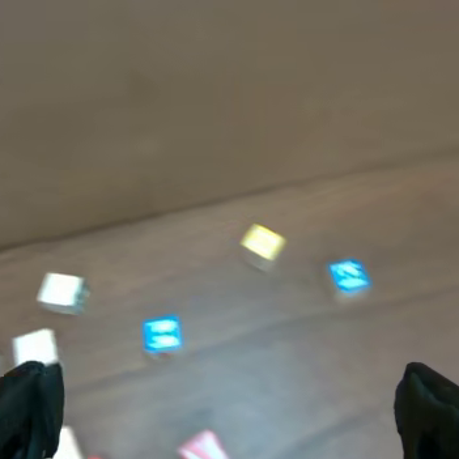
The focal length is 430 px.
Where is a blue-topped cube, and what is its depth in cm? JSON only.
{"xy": [162, 327], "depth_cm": 39.1}
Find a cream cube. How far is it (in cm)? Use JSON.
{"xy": [63, 292], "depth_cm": 40.8}
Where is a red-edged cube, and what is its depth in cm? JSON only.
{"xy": [203, 451], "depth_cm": 33.9}
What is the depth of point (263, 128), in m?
0.419
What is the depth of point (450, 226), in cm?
49.1
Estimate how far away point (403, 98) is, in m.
0.442
